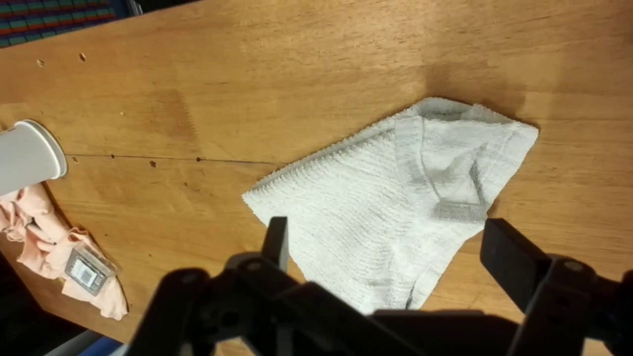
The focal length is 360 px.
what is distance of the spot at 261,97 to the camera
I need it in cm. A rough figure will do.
31 cm
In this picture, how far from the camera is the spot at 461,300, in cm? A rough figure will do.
33 cm
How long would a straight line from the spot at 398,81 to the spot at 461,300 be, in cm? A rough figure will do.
21 cm
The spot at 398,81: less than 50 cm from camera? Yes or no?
Yes
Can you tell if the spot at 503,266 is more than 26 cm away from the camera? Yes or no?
No
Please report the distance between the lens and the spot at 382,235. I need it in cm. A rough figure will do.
32 cm
